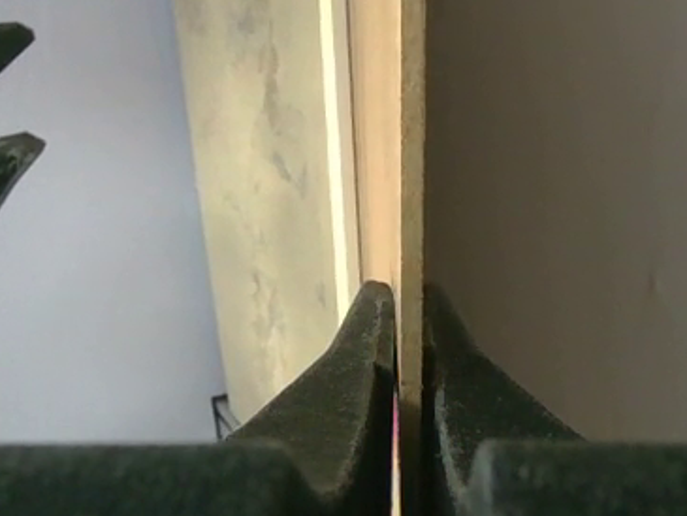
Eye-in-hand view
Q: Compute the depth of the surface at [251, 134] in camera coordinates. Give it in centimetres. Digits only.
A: 60.5
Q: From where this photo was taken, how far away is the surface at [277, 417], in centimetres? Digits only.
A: 8.7
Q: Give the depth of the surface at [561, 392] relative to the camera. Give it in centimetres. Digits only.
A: 27.7
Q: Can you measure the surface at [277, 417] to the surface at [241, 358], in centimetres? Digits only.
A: 68.6
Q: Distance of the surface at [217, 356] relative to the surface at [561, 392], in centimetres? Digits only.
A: 65.6
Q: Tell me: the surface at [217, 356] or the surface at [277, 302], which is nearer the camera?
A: surface at [277, 302]
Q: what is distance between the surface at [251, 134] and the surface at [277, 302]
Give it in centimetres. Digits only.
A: 12.5
